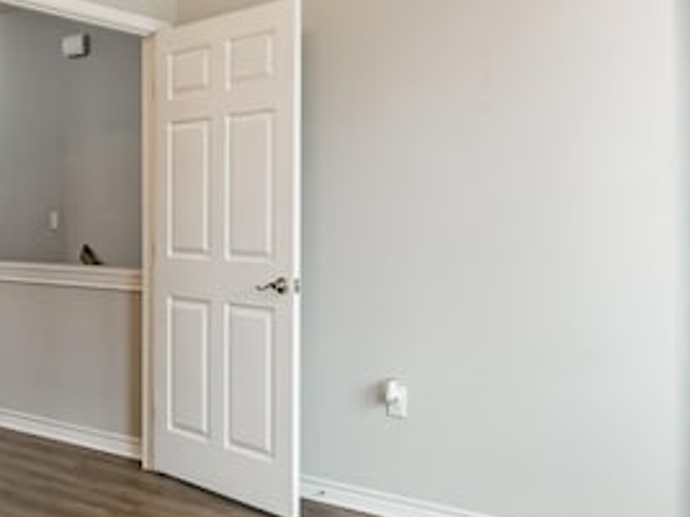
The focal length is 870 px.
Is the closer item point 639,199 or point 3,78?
point 639,199

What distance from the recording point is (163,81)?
379 centimetres

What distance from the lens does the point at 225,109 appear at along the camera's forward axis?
3.54 meters

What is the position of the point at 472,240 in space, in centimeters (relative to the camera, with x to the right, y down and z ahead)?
(45, -7, 322)

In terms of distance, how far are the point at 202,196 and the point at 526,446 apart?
1.61m

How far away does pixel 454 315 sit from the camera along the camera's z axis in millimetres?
3270

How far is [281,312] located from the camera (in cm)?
337

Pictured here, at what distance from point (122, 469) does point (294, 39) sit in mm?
2111

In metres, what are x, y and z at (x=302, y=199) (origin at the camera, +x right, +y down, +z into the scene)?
(-0.18, -0.25, 3.61)

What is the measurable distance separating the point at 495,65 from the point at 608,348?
1049 mm

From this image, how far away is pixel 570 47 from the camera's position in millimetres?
3001

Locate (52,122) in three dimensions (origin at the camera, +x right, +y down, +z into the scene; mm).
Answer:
(-1739, -811, 4994)

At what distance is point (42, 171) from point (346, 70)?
7.98 feet

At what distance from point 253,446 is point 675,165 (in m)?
1.87

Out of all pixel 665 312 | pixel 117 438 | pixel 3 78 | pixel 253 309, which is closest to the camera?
pixel 665 312

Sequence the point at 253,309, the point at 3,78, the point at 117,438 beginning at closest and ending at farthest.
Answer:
1. the point at 253,309
2. the point at 117,438
3. the point at 3,78

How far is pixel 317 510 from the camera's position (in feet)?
11.6

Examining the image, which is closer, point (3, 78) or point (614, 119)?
point (614, 119)

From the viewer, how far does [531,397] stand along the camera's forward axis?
3.14m

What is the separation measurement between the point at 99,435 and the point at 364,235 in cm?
184

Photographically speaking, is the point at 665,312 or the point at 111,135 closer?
the point at 665,312

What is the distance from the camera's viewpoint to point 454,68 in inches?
127

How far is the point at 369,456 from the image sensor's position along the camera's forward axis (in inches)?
138
